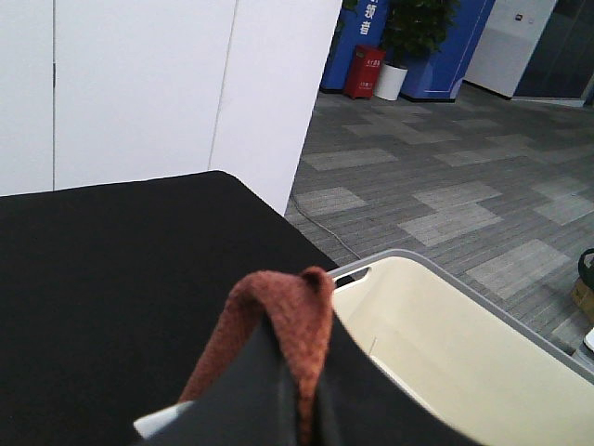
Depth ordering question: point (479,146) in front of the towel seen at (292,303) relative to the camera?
no
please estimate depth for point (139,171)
1.16 meters
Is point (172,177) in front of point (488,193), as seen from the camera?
yes
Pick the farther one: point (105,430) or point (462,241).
point (462,241)
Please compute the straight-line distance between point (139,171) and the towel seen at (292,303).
1.13 meters
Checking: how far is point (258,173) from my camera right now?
1.47 meters
